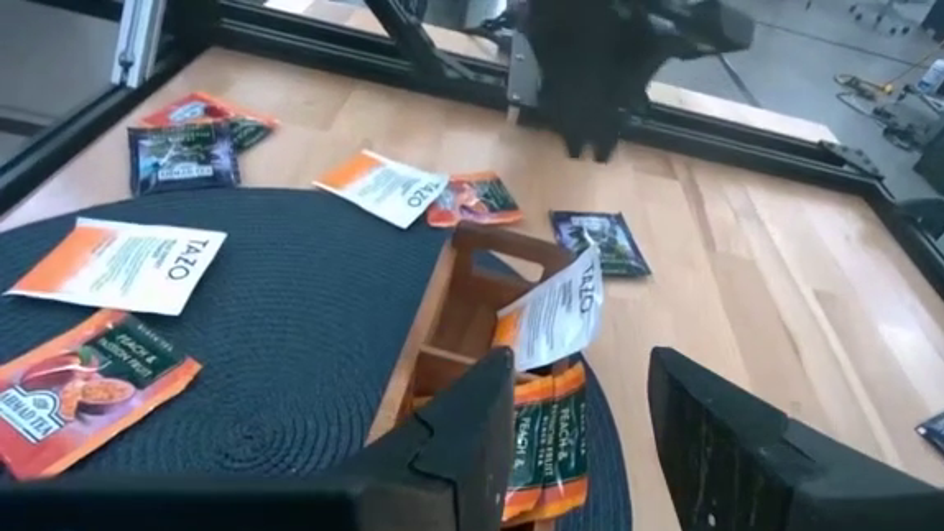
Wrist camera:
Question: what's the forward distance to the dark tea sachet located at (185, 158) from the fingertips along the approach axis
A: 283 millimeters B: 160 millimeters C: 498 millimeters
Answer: A

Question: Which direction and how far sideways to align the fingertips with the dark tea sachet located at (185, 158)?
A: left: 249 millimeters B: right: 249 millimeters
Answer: A

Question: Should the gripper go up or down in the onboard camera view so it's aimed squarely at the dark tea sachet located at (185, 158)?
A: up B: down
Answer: A

